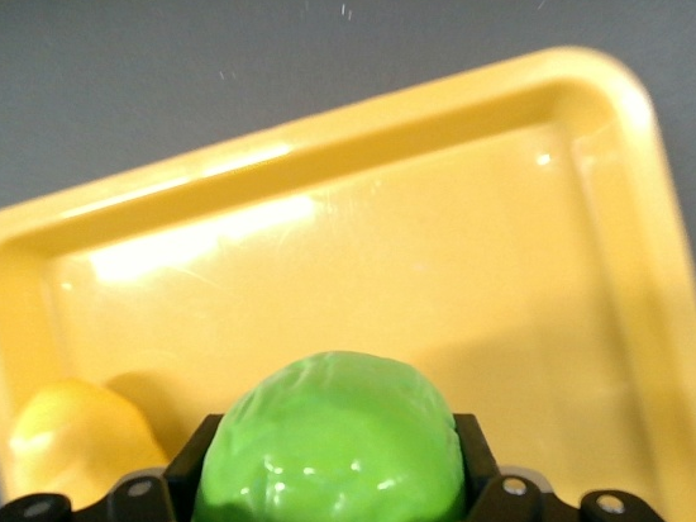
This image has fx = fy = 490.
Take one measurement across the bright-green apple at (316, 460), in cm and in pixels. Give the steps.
Actual size ≈ 6.4 cm
Edges: (204, 460), (463, 460)
Apparent size = 463 - 204 = 259 px
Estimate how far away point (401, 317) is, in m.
0.244
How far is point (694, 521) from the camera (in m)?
0.219
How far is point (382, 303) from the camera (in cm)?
24.5
